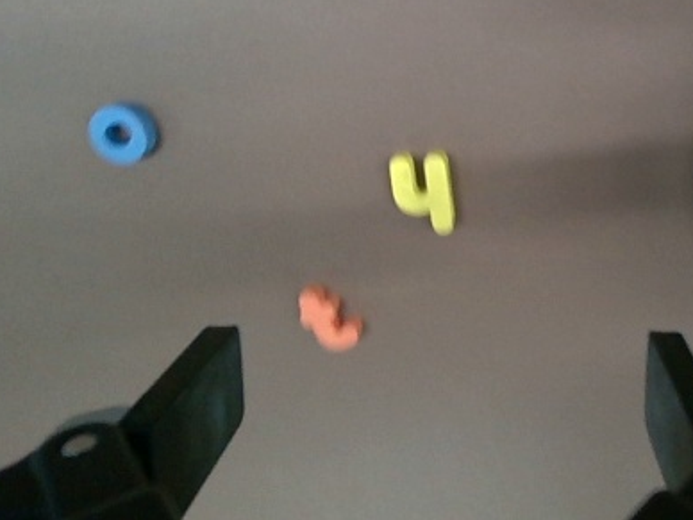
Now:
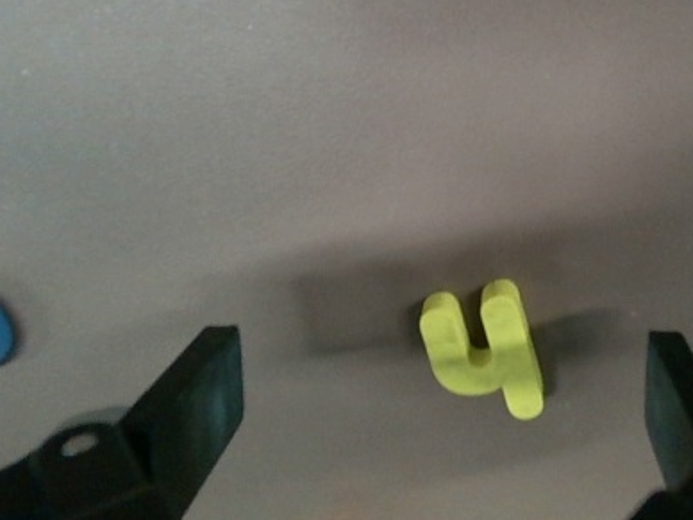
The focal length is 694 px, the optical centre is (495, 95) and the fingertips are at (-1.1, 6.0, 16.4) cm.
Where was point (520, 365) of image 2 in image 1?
[443, 201]
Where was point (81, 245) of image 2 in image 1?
[205, 93]
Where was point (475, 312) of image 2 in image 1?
[421, 166]
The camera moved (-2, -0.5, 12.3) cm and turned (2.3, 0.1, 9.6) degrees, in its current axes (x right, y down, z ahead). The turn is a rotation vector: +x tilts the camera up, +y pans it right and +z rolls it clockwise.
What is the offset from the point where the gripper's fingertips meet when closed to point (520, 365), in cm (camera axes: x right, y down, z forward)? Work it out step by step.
Match in image 1: (443, 201)
Lens distortion: small
With the camera's turn undone = (443, 201) rotated by (-2.3, -0.1, -9.6) degrees = (462, 237)
Parallax in y = 237 − 365 = -128 px
Pixels from centre = 237 − 95 = 142 px
Depth = (focal length × move down − pixels from centre × move ahead) ÷ parallax = (694 × (-0.5) − 142 × 12.3) ÷ (-128) = (-347 − 1746.6) ÷ (-128) = -2093.6 ÷ (-128) = 16.4 cm
Right of the camera = (x − centre x) × depth ÷ focal length = (520 − 495) × 16.4 ÷ 694 = 0.6 cm
Down from the camera = (y − centre y) × depth ÷ focal length = (365 − 95) × 16.4 ÷ 694 = 6.4 cm
Offset = (right, down, depth) − fingertips = (0.6, 6.4, 16.4) − (-1.1, 6.0, 16.4) = (1.7, 0.4, 0.0) cm
Between the fingers? yes
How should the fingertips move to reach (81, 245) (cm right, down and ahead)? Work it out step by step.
Match in image 1: (205, 93)
Lens distortion: small
With the camera's turn undone = (205, 93) rotated by (-2.3, -0.1, -9.6) degrees = (209, 169)
Parallax in x = 209 − 81 = 128 px
Pixels from centre = 209 − 495 = -286 px
Depth = (focal length × move right − pixels from centre × move ahead) ÷ parallax = (694 × (-2) − (-286) × 12.3) ÷ 128 = (-1388 − (-3517.8)) ÷ 128 = 2129.8 ÷ 128 = 16.6 cm
Right of the camera = (x − centre x) × depth ÷ focal length = (81 − 495) × 16.6 ÷ 694 = -9.9 cm
Down from the camera = (y − centre y) × depth ÷ focal length = (245 − 95) × 16.6 ÷ 694 = 3.6 cm
Offset = (right, down, depth) − fingertips = (-9.9, 3.6, 16.6) − (-1.1, 6.0, 16.4) = (-8.8, -2.4, 0.2) cm
Between the fingers? no
